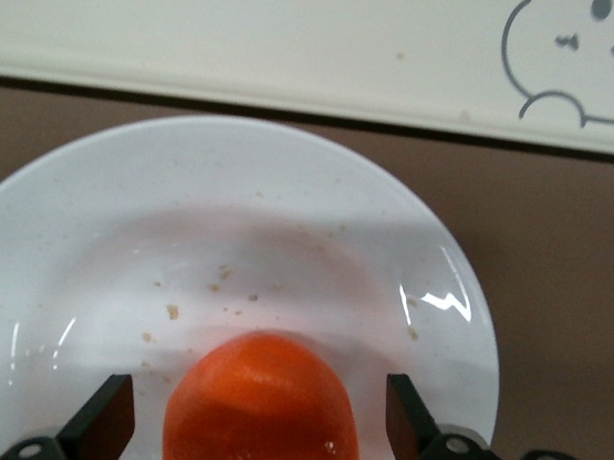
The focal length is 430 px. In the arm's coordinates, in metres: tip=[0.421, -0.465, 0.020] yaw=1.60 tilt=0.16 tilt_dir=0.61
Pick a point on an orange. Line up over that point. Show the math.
Orange: pixel (258, 411)
Going straight down, the gripper lands at: (260, 383)
Gap right in the image ≈ -0.002 m
Gap up in the image ≈ 0.004 m
Image right, in the arm's axes = (cos(yaw), sin(yaw)) = (cos(1.60), sin(1.60)) = (-0.029, 1.000)
Image up, in the arm's axes = (-sin(yaw), cos(yaw)) = (-1.000, -0.029)
Move = gap right · image right + gap up · image up = -0.002 · (-0.029, 1.000) + 0.004 · (-1.000, -0.029) = (-0.004, -0.002) m
Target = tip + move = (0.421, -0.465) + (-0.004, -0.002) = (0.417, -0.467) m
Length of the move = √((-0.004)² + (-0.002)²) = 0.004 m
Lined up before moving (within 0.02 m)? 0.004 < 0.02, so yes
